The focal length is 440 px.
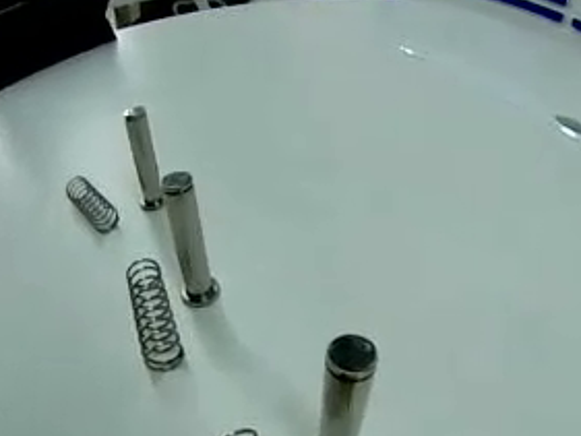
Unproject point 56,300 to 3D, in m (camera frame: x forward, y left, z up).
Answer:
(0.185, 0.112, -0.034)

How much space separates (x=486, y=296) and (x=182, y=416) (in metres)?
0.140

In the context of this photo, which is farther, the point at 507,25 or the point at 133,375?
the point at 507,25

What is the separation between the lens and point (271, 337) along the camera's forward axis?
165 mm

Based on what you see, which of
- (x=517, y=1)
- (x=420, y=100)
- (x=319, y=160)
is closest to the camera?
(x=319, y=160)

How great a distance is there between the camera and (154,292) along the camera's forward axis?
0.610 feet

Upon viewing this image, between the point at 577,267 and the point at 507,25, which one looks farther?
the point at 507,25

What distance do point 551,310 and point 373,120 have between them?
0.662ft

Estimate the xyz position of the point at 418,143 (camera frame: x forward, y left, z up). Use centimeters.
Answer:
(30.1, -9.0, 5.6)

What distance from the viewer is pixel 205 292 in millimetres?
179

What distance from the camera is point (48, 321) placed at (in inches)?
6.88

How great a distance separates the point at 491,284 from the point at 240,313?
0.116 metres

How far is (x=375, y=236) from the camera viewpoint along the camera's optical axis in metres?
0.215

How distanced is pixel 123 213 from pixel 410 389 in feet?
0.592

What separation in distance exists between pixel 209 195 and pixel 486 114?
0.262 metres

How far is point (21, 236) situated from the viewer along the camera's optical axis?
22.9 cm

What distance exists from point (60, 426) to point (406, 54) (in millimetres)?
521

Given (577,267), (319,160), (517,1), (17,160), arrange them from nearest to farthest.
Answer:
(577,267) → (319,160) → (17,160) → (517,1)

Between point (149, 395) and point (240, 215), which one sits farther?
point (240, 215)

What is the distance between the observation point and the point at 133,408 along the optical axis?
14.0 cm

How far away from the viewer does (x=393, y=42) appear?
56.0cm

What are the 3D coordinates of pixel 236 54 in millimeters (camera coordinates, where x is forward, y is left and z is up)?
(492, 62, 197)

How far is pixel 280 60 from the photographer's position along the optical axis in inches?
18.33
